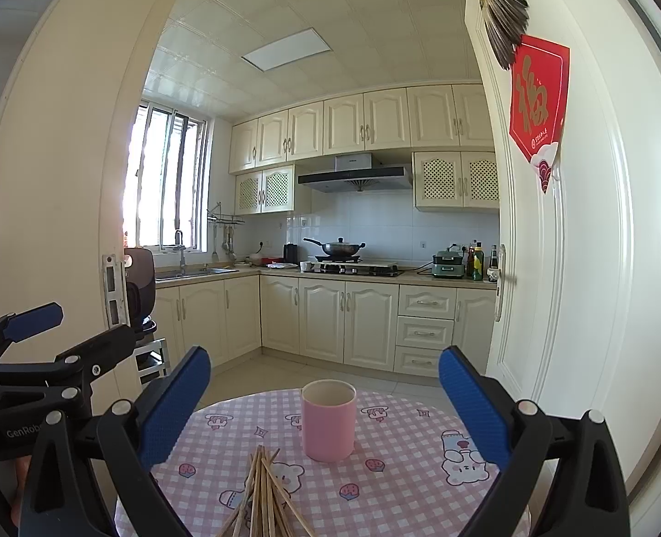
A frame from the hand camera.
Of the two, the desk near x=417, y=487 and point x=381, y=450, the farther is point x=381, y=450.
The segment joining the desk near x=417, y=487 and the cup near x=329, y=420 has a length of 16 cm.
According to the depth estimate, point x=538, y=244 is 52 cm from the camera.
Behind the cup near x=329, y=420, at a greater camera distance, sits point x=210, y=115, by 204 cm.
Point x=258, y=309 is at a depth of 238 cm.
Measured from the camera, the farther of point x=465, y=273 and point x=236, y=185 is point x=236, y=185.
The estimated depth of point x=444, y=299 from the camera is 177 cm.
